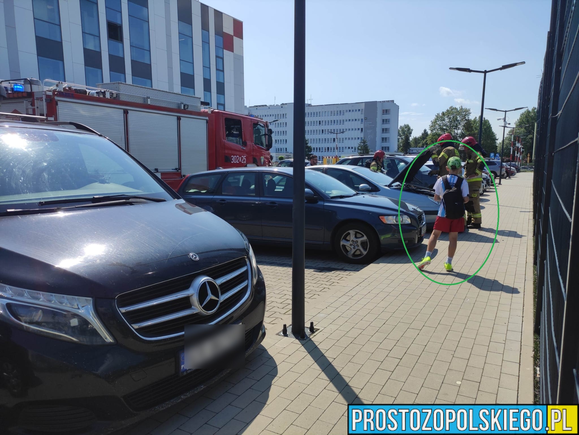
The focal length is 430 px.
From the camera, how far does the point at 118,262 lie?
2.47 metres

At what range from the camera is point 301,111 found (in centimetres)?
394

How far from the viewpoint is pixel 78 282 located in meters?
2.26

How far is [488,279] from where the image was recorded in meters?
6.12

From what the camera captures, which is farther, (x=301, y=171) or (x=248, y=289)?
(x=301, y=171)

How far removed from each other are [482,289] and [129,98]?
10.3 meters

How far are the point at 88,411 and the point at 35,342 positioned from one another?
45 centimetres

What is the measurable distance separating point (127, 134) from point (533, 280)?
10.2 meters

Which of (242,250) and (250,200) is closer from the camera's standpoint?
(242,250)

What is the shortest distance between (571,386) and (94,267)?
86.9 inches

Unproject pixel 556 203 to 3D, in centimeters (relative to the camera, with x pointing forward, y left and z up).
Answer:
(270, -166, 9)

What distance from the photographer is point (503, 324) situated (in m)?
4.46

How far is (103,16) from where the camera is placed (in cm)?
2736

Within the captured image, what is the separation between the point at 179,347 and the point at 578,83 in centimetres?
237

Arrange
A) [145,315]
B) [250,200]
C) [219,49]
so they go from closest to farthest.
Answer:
[145,315], [250,200], [219,49]

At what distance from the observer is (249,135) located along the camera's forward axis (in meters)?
15.5

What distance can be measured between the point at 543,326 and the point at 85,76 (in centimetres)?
2920

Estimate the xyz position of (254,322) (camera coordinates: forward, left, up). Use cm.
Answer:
(324, 26, -79)

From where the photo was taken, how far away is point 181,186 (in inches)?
344

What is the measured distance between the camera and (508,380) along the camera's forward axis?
3307 mm

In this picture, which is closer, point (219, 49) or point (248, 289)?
point (248, 289)

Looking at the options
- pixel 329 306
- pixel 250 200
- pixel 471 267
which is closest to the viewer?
pixel 329 306

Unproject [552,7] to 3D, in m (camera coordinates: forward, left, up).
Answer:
(6.22, -3.76, 3.01)
